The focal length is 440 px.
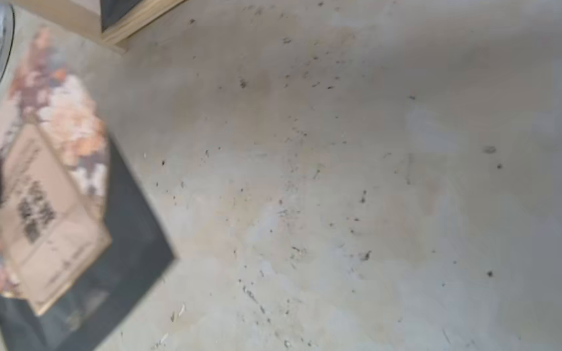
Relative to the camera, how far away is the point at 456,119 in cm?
20.3

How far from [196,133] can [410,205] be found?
0.13 meters

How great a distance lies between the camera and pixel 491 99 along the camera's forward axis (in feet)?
0.65

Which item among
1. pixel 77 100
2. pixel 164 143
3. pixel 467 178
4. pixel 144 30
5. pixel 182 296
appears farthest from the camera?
pixel 144 30

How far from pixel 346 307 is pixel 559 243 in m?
0.08

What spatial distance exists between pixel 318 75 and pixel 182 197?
10.7cm

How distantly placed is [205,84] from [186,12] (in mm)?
62

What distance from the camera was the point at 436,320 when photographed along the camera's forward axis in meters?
0.20

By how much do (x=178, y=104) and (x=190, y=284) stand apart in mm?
109

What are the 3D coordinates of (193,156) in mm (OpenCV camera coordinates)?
(-55, -10, 277)

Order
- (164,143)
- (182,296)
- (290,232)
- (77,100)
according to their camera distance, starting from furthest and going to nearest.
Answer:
(164,143)
(182,296)
(290,232)
(77,100)

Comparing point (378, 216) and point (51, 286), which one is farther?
point (378, 216)

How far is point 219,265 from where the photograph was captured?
255 millimetres

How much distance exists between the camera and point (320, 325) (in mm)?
219

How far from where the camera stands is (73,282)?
13.6cm

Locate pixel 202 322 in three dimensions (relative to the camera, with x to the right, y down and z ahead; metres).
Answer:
(-0.045, 0.076, 0.255)

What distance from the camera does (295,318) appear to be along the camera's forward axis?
0.23 meters

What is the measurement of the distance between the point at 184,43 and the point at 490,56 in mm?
179

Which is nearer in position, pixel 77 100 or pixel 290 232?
pixel 77 100

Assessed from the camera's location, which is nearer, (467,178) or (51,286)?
(51,286)

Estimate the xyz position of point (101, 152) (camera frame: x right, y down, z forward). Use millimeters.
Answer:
(-52, -6, 122)

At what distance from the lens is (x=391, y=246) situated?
0.21 m

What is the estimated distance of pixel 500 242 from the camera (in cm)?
19.0
